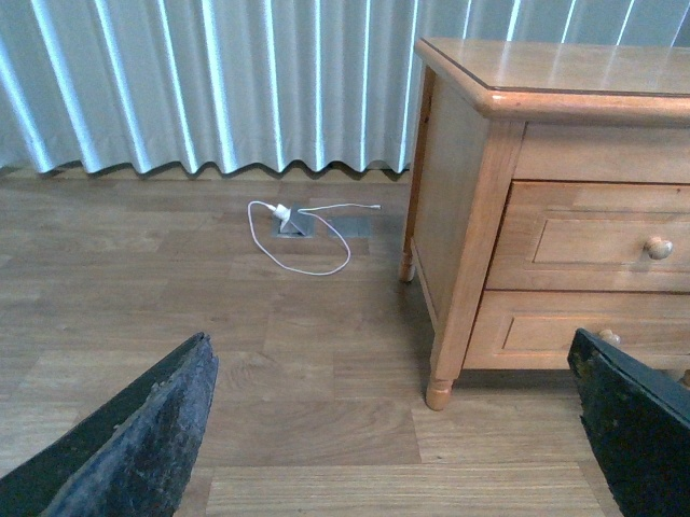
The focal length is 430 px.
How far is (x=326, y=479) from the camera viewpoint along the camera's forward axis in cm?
62.1

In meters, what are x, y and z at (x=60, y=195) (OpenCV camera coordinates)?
(-0.923, -0.225, 1.384)

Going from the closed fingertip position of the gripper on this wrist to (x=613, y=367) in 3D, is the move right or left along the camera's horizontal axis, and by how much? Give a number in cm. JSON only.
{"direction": "right", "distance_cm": 4.5}

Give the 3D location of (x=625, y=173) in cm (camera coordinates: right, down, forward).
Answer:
(30.5, -9.9, 46.3)

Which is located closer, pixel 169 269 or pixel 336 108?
pixel 169 269

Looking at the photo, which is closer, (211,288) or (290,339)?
(290,339)

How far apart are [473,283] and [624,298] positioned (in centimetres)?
20.8

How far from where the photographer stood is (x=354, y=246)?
1.172 m

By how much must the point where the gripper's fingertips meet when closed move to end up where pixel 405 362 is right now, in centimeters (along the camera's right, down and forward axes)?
(10.7, 16.5, 71.9)

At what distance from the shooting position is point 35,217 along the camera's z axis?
125.2 centimetres

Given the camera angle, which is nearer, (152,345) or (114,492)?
(114,492)

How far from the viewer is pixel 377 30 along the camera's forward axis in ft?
4.238

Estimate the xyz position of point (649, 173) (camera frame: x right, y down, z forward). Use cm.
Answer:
(33.2, -9.9, 46.4)

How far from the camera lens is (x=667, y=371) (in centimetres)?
65.5

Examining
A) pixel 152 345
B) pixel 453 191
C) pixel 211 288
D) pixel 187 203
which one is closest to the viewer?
pixel 453 191

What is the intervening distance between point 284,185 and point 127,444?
1.479 meters

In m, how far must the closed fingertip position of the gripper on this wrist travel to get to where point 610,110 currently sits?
0.428

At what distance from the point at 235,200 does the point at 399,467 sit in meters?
1.004

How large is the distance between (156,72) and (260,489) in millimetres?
1237

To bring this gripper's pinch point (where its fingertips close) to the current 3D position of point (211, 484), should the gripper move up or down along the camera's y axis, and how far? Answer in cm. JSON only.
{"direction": "down", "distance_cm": 29.3}

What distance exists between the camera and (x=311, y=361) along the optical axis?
819 millimetres

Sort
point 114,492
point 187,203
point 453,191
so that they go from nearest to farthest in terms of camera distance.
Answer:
point 114,492, point 453,191, point 187,203

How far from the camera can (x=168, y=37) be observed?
48.82 inches

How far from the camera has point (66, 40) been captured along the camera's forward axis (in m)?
1.236

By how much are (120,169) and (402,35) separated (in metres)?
1.067

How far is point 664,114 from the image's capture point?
1.354ft

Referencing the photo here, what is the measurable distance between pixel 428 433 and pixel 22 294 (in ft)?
3.018
